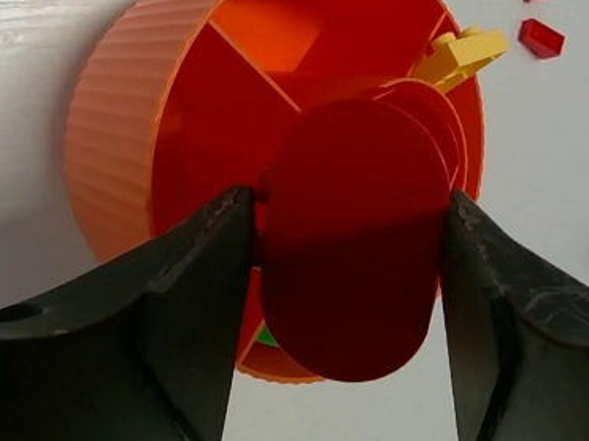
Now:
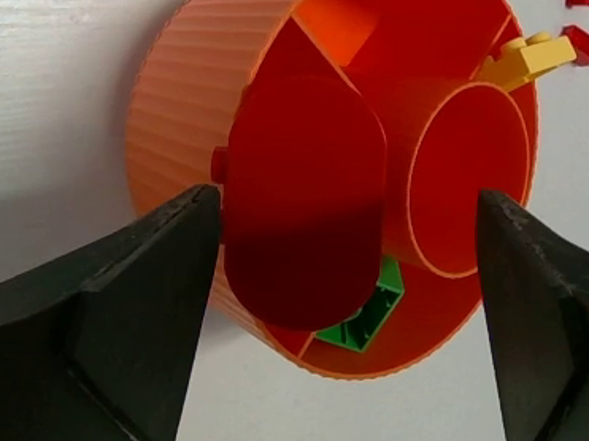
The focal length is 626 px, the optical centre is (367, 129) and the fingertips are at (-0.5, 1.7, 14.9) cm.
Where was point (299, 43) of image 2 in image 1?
[220, 50]
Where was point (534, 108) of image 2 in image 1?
[478, 103]
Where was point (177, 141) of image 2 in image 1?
[107, 156]
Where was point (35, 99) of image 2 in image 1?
out of view
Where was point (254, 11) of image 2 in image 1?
[173, 20]
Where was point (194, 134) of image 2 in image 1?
[117, 146]
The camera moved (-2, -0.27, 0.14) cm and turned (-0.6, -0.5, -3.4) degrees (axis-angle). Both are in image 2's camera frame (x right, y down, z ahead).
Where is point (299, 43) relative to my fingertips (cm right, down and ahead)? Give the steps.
In image 1: (220, 50)
Lens distortion: small
With the camera's turn undone = (220, 50) rotated by (0.6, 0.5, 3.4) degrees = (231, 35)
Parallax in x = 231 - 299 = -68 px
Pixels from centre = 231 - 367 = -136 px
Depth = (focal length * move right - pixels from centre * move ahead) / parallax = (626 * (-2) - (-136) * 0.14) / (-68) = (-1252 - (-19.04)) / (-68) = -1232.96 / (-68) = 18.1 cm
Right of the camera = (x - centre x) * depth / focal length = (299 - 367) * 18.1 / 626 = -2.0 cm
Down from the camera = (y - centre y) * depth / focal length = (43 - 129) * 18.1 / 626 = -2.5 cm
From the fingertips = (right, down, depth) - fingertips = (-2.0, -2.5, 18.1) - (-0.5, 1.7, 14.9) = (-1.5, -4.2, 3.2) cm
Between the fingers? no
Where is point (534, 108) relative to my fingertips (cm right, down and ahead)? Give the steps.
In image 1: (478, 103)
Lens distortion: small
With the camera's turn undone = (478, 103) rotated by (0.6, 0.5, 3.4) degrees = (485, 103)
Parallax in x = 485 - 534 = -49 px
Pixels from centre = 485 - 367 = 118 px
Depth = (focal length * move right - pixels from centre * move ahead) / parallax = (626 * (-2) - 118 * 0.14) / (-49) = (-1252 - 16.52) / (-49) = -1268.52 / (-49) = 25.9 cm
Right of the camera = (x - centre x) * depth / focal length = (534 - 367) * 25.9 / 626 = 6.9 cm
Down from the camera = (y - centre y) * depth / focal length = (108 - 129) * 25.9 / 626 = -0.9 cm
From the fingertips = (right, down, depth) - fingertips = (6.9, -0.9, 25.9) - (-0.5, 1.7, 14.9) = (7.4, -2.6, 11.0) cm
Between the fingers? no
